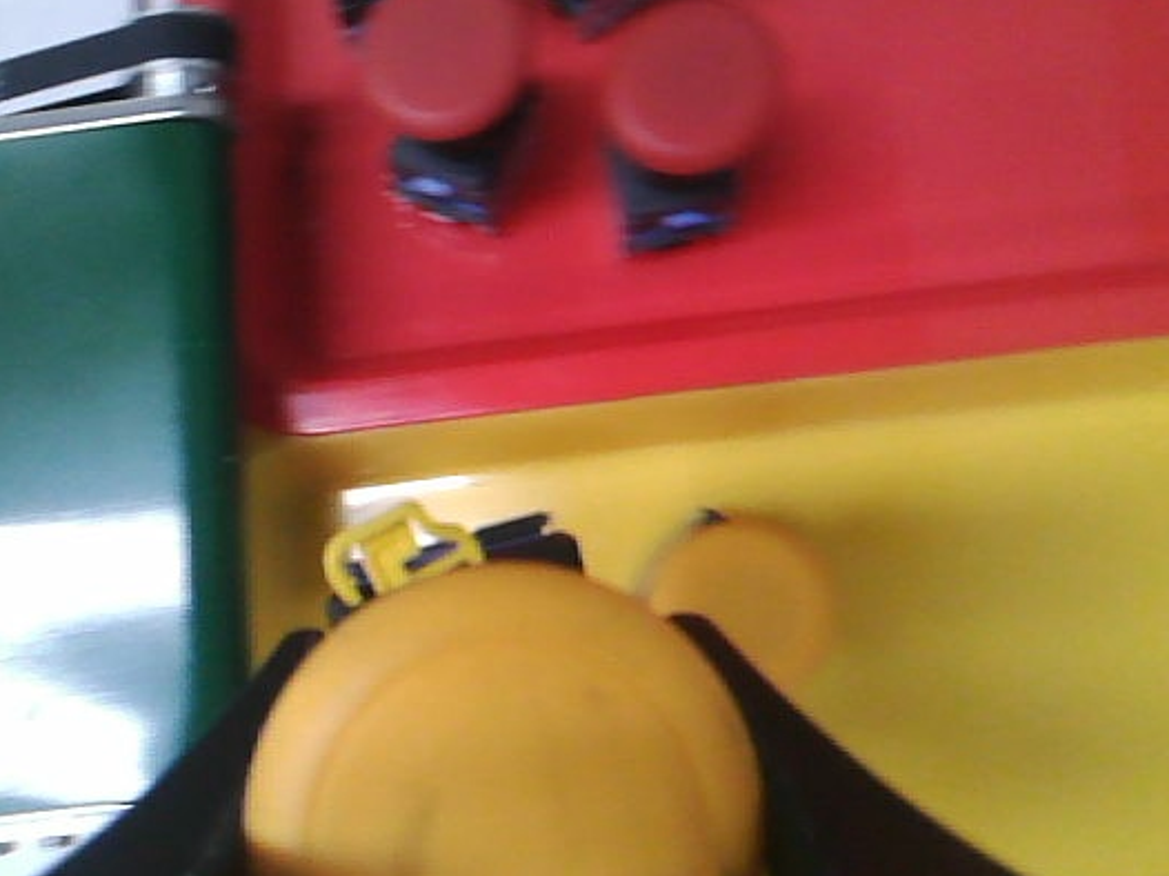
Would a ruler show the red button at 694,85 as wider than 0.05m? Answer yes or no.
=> no
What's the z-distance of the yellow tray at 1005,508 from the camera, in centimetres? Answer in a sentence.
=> From the viewpoint of this photo, the yellow tray at 1005,508 is 30cm away.
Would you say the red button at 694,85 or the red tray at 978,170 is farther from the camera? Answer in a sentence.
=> Ranking the red button at 694,85 and the red tray at 978,170 by depth, the farther comes out as the red tray.
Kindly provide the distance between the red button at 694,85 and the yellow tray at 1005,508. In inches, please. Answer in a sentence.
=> The real-world distance between the red button at 694,85 and the yellow tray at 1005,508 is approximately 6in.
